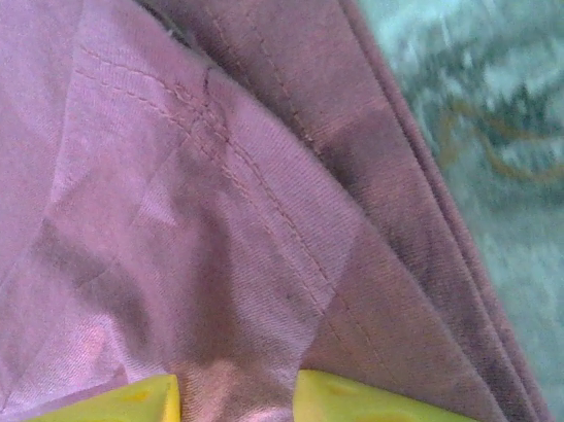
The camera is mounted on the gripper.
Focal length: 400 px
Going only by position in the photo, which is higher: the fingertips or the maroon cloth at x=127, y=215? The maroon cloth at x=127, y=215.
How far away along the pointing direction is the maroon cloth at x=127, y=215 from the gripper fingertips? 2.5 centimeters.
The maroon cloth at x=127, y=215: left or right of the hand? Left.
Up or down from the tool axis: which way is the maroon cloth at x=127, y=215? Up.
